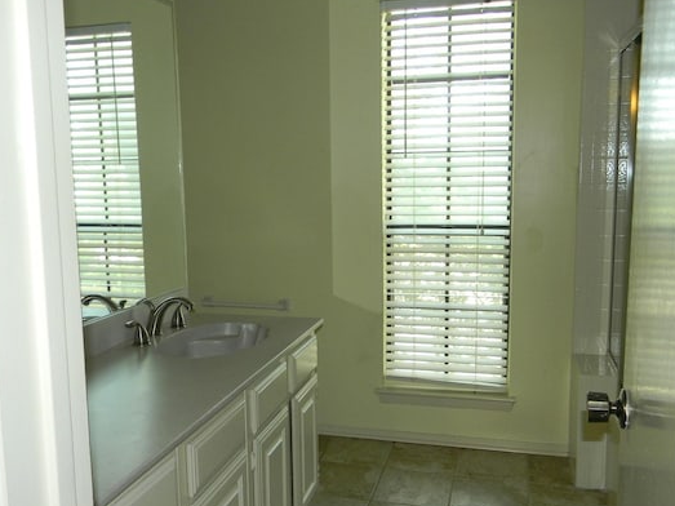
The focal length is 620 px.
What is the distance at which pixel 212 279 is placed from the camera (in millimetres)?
3740

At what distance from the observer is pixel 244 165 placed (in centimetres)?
361

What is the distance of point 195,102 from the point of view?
143 inches

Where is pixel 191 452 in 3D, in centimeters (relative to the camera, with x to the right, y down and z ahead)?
(-39, 53, 165)

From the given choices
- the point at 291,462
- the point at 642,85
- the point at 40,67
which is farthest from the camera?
the point at 291,462

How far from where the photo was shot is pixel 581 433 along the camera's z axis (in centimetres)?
308

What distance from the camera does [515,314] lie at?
3.38 meters

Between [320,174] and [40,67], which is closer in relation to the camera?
[40,67]

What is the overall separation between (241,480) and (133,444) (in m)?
0.58

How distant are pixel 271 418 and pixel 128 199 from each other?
105 cm

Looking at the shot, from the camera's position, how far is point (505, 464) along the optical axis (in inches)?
131

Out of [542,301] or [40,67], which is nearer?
[40,67]

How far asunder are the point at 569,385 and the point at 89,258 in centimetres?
249

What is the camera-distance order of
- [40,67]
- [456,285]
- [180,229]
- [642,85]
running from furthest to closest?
1. [456,285]
2. [180,229]
3. [642,85]
4. [40,67]

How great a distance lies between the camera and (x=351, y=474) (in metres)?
3.23

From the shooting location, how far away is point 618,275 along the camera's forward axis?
312cm

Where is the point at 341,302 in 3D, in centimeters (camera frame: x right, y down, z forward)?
(2, 29, 359)

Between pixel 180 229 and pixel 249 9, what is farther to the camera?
pixel 249 9

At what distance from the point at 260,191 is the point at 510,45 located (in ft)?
5.14

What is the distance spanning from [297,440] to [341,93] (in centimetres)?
189

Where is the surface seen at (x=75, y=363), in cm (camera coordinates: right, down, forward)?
(-30, 13, 71)

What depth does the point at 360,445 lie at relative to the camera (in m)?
3.56

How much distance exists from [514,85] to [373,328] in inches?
59.6
